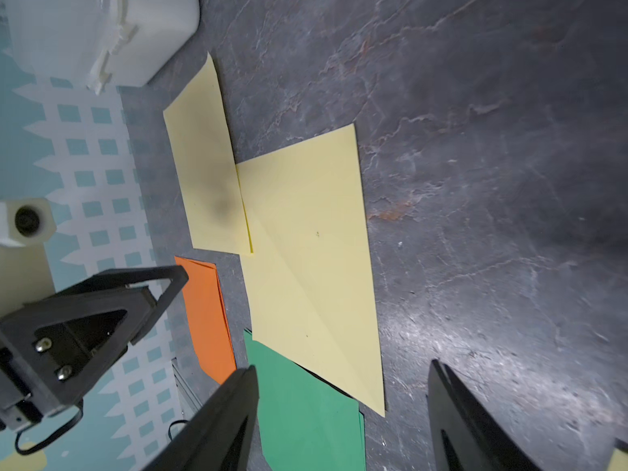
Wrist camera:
> How distant is the pale yellow sheet at (196,124) from the gripper fingertips? Use cm. Format: JSON
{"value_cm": 33.7}
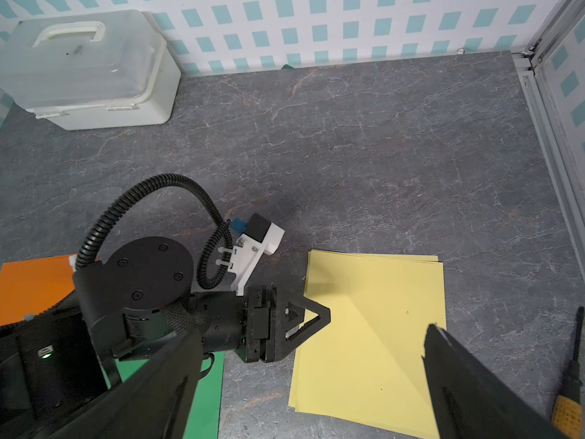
> How distant is the yellow sheet at (358,378) from the gripper fingertips? Use cm. Format: JSON
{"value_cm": 28.4}
